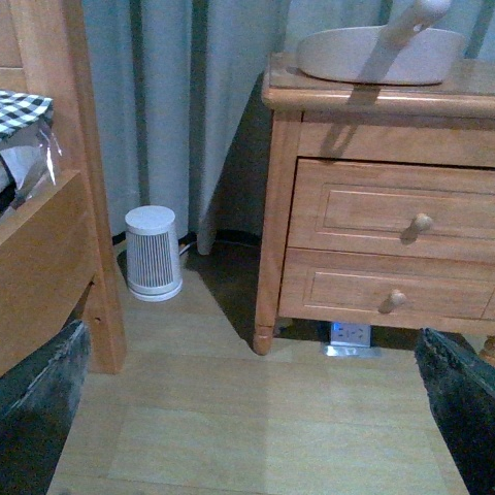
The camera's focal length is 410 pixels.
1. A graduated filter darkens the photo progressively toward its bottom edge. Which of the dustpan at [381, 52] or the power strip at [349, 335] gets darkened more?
the power strip
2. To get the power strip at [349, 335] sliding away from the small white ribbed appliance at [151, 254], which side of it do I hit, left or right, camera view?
left
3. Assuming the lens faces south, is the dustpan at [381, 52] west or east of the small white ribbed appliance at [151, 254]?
west
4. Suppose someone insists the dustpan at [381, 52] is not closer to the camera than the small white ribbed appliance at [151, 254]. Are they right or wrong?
wrong
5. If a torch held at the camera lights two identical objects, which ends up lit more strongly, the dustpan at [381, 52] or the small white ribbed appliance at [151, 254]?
the dustpan
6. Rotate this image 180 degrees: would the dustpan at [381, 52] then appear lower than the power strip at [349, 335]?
yes
